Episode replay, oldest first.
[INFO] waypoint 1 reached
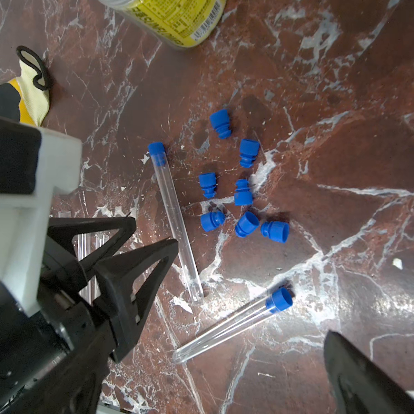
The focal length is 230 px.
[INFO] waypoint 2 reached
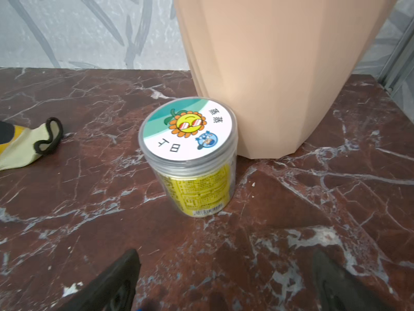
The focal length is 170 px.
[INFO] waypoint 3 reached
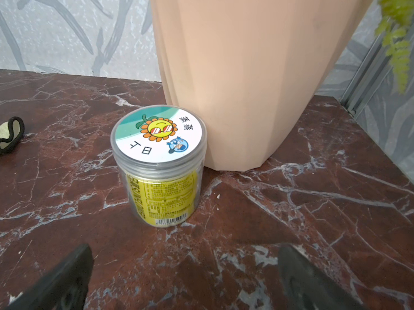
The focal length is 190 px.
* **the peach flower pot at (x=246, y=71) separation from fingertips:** 12.4 centimetres
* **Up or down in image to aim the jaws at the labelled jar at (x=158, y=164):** Up
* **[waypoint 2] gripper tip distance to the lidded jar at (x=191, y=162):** 6.1 centimetres
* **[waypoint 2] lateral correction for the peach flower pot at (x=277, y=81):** 4.1 centimetres to the right
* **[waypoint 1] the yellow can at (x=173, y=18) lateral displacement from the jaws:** 3.2 centimetres to the left
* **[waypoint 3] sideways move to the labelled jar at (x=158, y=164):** 2.0 centimetres to the left
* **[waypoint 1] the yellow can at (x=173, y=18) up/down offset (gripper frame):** 12.9 centimetres up
